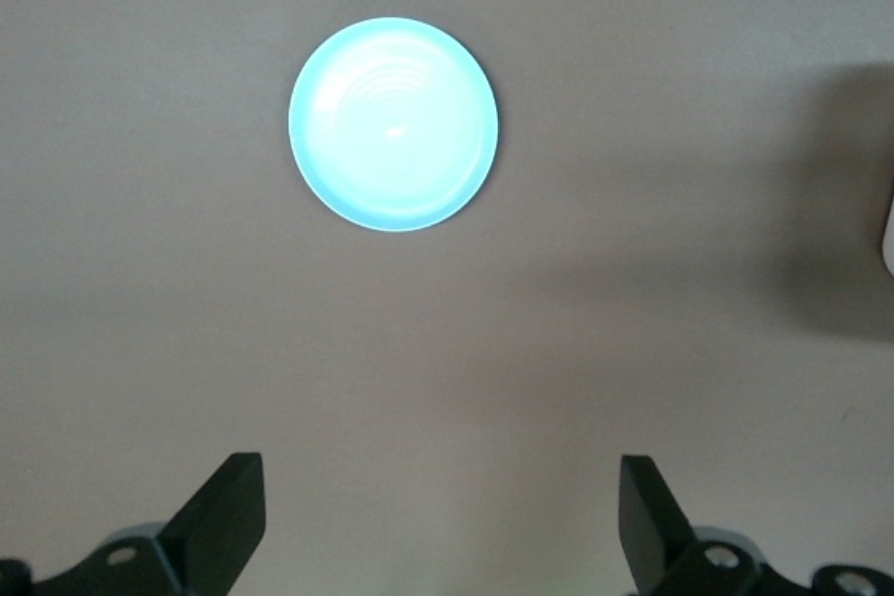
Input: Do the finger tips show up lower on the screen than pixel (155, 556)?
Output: No.
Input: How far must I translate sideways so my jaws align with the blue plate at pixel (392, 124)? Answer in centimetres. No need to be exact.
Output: I'd say 7 centimetres left.
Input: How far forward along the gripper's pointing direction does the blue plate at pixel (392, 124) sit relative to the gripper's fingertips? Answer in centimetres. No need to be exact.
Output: 40 centimetres along the approach axis.
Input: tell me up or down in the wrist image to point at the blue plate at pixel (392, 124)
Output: Camera frame says up.
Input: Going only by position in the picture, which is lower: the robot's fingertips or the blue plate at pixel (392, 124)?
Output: In the picture, the robot's fingertips appear lower than the blue plate at pixel (392, 124).
